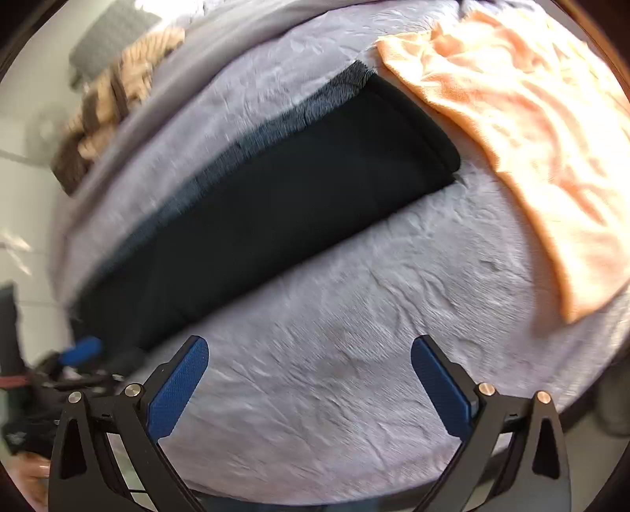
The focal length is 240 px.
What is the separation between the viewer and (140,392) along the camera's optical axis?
0.063 m

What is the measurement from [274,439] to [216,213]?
0.255 m

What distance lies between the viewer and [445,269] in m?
0.175

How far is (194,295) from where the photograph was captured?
9.75 inches

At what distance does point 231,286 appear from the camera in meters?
0.234

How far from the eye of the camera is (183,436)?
0.810 feet

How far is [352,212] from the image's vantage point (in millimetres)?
203

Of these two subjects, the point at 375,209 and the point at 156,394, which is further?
the point at 375,209

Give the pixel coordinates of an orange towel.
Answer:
(531, 130)

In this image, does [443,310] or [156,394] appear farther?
[443,310]

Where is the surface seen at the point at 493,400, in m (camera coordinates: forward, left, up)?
(0.053, -0.060, -0.044)

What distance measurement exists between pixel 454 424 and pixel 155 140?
0.494 m

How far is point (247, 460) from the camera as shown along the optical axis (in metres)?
0.211

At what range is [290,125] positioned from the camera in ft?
0.772

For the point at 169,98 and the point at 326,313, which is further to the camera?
the point at 169,98

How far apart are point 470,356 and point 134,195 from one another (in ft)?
1.690

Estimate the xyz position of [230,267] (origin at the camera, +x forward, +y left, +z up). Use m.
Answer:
(0.237, 0.080, -0.001)

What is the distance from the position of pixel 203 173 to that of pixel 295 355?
9.54 inches
